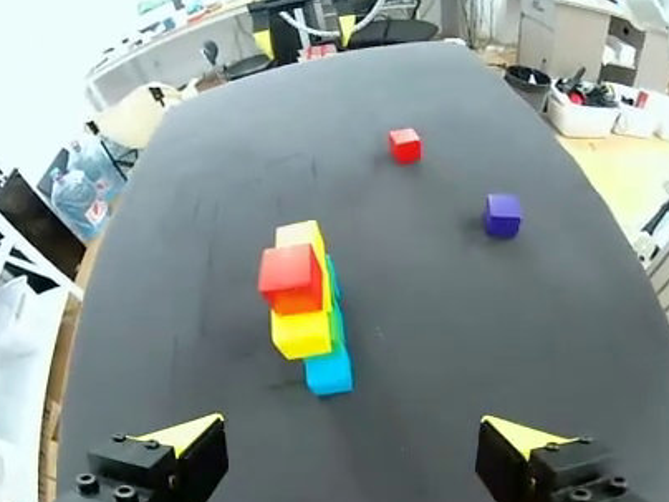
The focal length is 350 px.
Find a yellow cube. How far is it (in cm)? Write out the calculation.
Pixel: (298, 335)
Endpoints: (272, 335), (330, 335)
Span in pixels = 330 - 272 = 58 px
True span ≈ 3.5 cm
Depth = focal length × true span / span in pixels = 350 × 3.5 / 58 = 21.1 cm
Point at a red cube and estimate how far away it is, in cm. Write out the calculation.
Pixel: (292, 277)
Endpoints: (290, 246), (290, 313)
Span in pixels = 313 - 246 = 67 px
True span ≈ 3.9 cm
Depth = focal length × true span / span in pixels = 350 × 3.9 / 67 = 20.4 cm
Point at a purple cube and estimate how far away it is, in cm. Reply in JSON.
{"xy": [502, 207], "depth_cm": 30.3}
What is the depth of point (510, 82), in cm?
144.2
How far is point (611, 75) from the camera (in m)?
1.384
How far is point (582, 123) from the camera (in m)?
1.428
